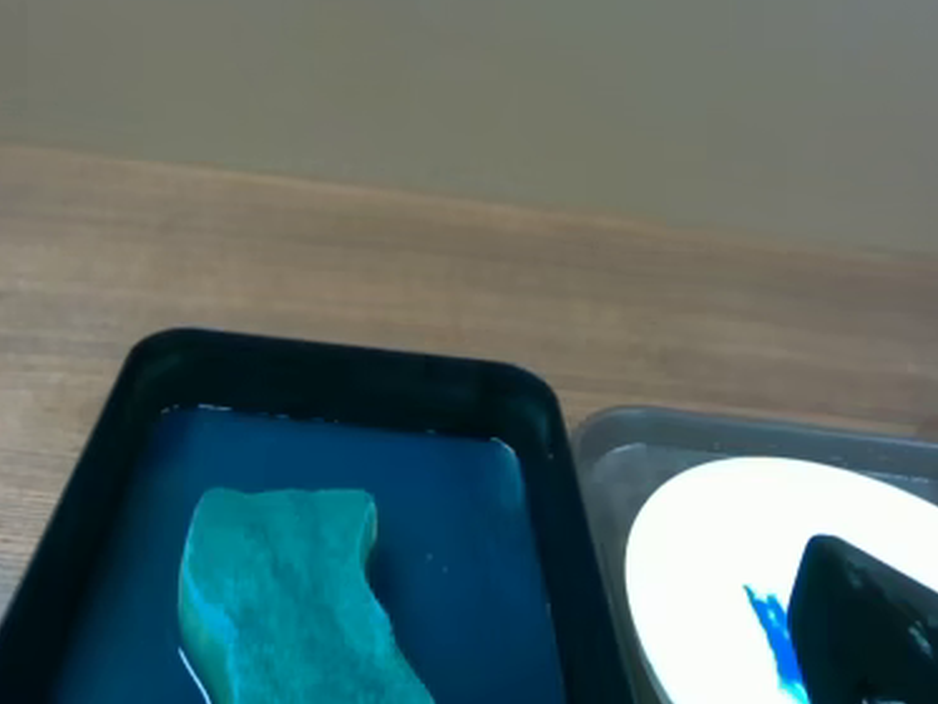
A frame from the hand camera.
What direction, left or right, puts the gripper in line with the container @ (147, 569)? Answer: Left.
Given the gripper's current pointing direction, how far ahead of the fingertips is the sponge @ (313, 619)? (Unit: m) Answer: Approx. 0.11 meters.
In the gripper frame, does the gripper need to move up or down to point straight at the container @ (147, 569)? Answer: Down.
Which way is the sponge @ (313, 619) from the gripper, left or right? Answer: Left.
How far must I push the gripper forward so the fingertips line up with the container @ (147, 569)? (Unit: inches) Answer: Approx. 6 inches.
